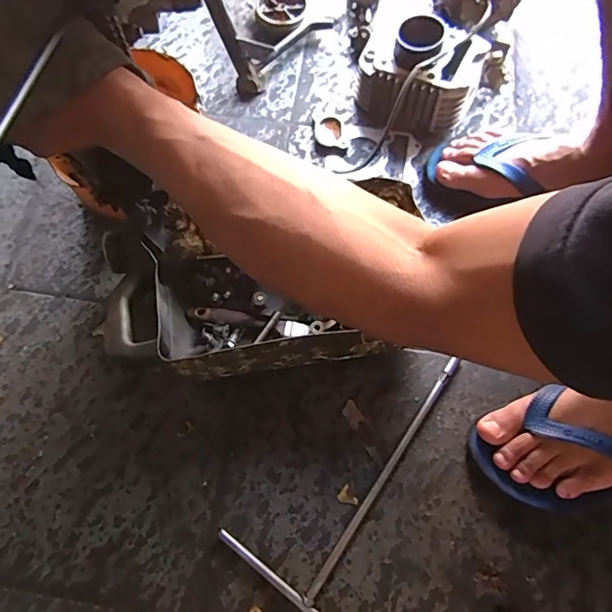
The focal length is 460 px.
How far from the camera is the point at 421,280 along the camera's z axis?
241 millimetres

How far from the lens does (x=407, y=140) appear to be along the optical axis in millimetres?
630

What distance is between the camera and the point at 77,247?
0.550m

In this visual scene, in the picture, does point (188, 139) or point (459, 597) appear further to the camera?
point (459, 597)

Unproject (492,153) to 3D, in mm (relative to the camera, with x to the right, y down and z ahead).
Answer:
(218, -178, 566)

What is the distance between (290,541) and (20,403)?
32.2cm

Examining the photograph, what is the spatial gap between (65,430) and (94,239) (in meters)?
0.233

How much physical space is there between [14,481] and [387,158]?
0.572m

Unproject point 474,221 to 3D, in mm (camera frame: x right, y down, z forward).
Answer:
(84, -41, 238)

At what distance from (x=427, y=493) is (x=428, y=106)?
458 millimetres

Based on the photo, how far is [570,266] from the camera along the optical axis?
0.612 ft

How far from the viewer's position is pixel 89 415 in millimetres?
468

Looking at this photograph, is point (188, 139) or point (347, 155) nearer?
point (188, 139)

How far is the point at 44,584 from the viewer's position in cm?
40.1

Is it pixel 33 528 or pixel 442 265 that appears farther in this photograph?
pixel 33 528

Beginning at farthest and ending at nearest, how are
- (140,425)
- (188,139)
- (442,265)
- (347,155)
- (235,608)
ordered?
1. (347,155)
2. (140,425)
3. (235,608)
4. (188,139)
5. (442,265)

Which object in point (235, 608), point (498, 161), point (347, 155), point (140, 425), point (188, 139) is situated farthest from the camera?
point (347, 155)

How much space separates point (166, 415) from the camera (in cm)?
47.3

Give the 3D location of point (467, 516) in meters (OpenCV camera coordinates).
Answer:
(0.157, 0.207, 0.445)

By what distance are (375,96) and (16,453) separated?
1.958 ft

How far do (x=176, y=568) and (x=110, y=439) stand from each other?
0.145 meters

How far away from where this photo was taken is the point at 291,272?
0.268 metres

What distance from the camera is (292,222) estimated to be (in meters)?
0.261
